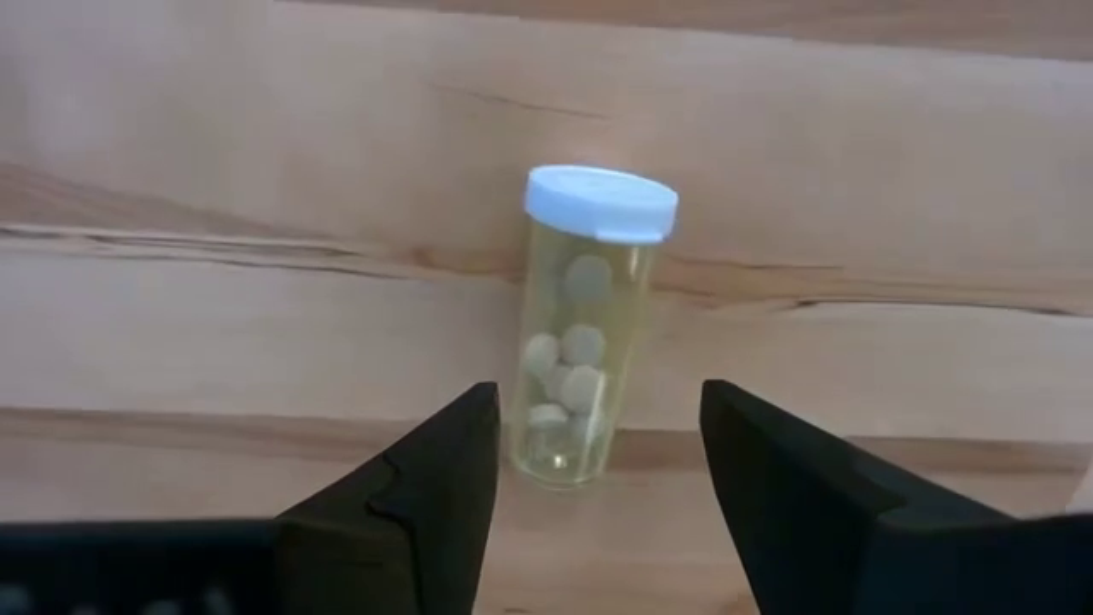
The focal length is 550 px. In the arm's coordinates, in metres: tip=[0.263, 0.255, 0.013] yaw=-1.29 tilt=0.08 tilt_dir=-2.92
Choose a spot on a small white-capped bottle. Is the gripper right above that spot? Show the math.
Small white-capped bottle: pixel (602, 210)
Going straight down, the gripper lands at: (603, 354)
Error right in the image ≈ -0.003 m
Error up in the image ≈ 0.038 m
Image right, in the arm's axes = (cos(yaw), sin(yaw)) = (cos(-1.29), sin(-1.29)) = (0.277, -0.961)
Image up, in the arm's axes = (-sin(yaw), cos(yaw)) = (0.961, 0.277)
Move = error right · image right + error up · image up = -0.003 · (0.277, -0.961) + 0.038 · (0.961, 0.277) = (0.036, 0.013) m
New position = tip + move = (0.263, 0.255) + (0.036, 0.013) = (0.299, 0.268) m
Length of the move = √(0.036² + 0.013²) = 0.038 m
Lined up (within 0.02 m)? 0.038 ≥ 0.02, so no
